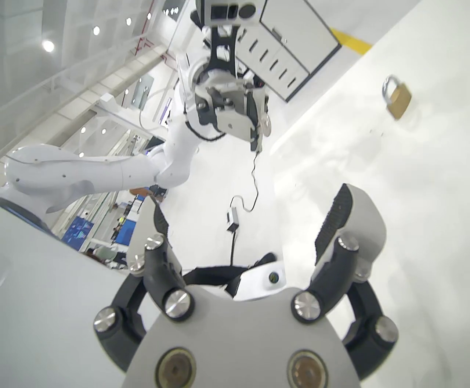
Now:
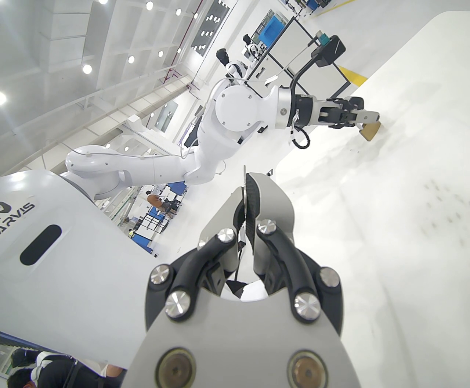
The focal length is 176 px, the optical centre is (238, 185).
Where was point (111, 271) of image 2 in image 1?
[79, 312]
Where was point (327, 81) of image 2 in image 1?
[317, 43]
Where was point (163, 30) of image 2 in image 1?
out of view
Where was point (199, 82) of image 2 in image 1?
[175, 50]
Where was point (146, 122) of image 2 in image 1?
[121, 101]
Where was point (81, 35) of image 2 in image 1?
[37, 8]
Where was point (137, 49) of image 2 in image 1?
[102, 18]
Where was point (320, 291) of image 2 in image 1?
on the gripper
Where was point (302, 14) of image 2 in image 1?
out of view
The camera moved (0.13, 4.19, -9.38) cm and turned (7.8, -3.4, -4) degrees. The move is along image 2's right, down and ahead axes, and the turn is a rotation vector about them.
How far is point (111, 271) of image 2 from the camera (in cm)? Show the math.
Match in image 1: (79, 312)
Lens distortion: too large to triangulate
Depth by eye ≈ 31.6 cm
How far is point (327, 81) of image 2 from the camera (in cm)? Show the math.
Match in image 1: (317, 43)
Lens distortion: too large to triangulate
Depth by eye ≈ 184.4 cm
